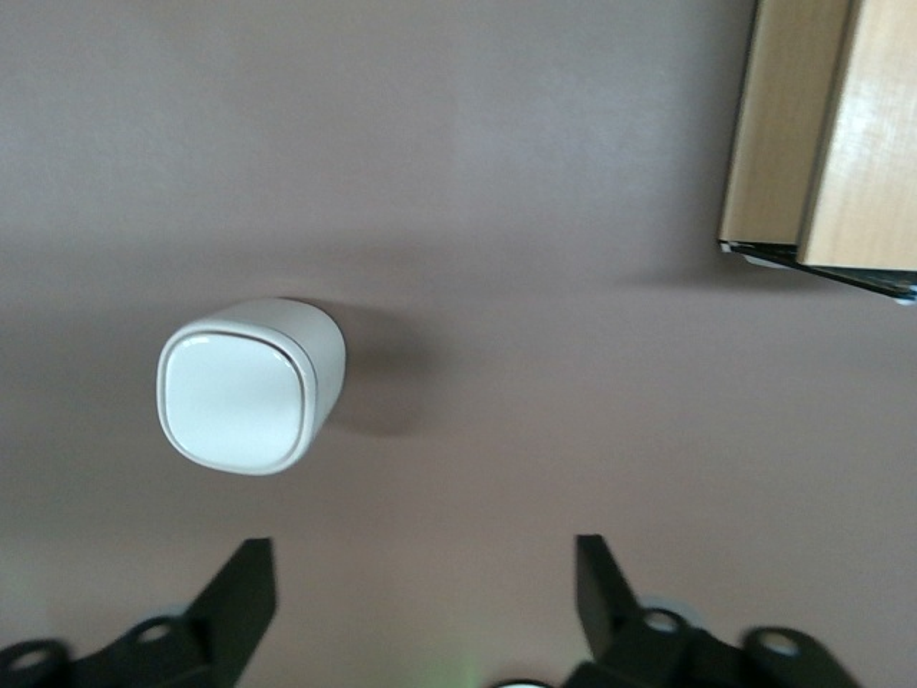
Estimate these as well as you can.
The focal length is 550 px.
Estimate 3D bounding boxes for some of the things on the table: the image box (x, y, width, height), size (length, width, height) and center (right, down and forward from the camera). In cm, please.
- white plastic container: [158, 298, 187, 176]; [13.1, 12.7, 14.0]; [-17.3, 2.6, 51.0] cm

